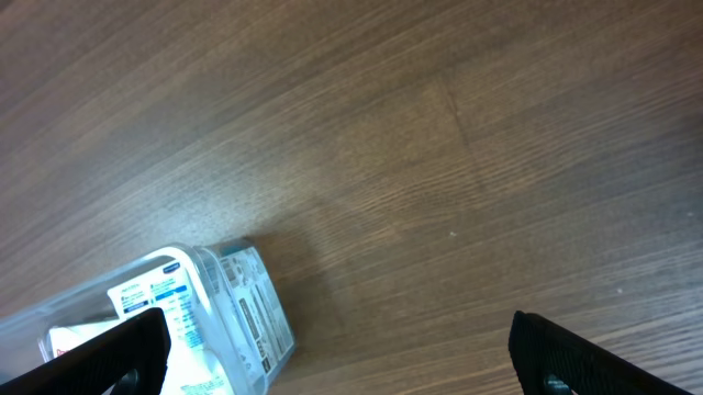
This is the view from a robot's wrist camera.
Next, the distance between the surface at 183,58 and the surface at 386,219.
a: 463 mm
b: 118 mm
c: 60 mm
d: 234 mm
Answer:
d
Which is the far one, the surface at 698,125 or the surface at 135,108?
a: the surface at 135,108
b: the surface at 698,125
Answer:
a
Of the surface at 113,29 and the surface at 557,245, which lies nearer to the camera?
a: the surface at 557,245
b: the surface at 113,29
Answer:
a
How far is the surface at 183,58 from where the picture was taken?
a: 323 mm
b: 710 mm
c: 147 mm
d: 67 mm
Answer:
a
How far would I have to move to get from the surface at 135,108 to the surface at 698,125 in a straight line?
a: 191 mm
b: 449 mm
c: 293 mm
Answer:
b
I'd like the distance from the camera to the surface at 386,219.
a: 159 mm
b: 287 mm
Answer:
b
